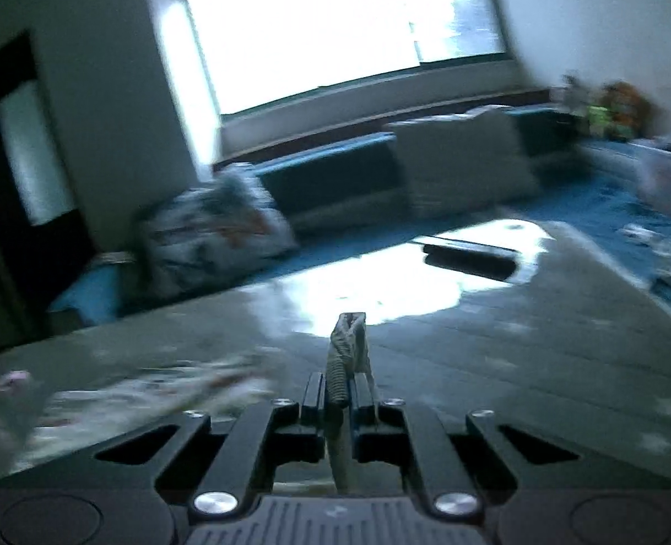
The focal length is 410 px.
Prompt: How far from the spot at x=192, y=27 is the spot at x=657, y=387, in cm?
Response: 305.3 cm.

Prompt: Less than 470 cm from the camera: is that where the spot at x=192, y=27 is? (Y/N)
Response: Y.

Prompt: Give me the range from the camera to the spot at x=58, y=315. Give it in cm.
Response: 138.9 cm.

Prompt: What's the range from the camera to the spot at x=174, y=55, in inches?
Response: 76.2 in.

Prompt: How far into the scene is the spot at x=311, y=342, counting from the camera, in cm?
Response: 47.2 cm.

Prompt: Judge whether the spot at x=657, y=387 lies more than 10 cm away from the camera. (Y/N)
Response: Y.

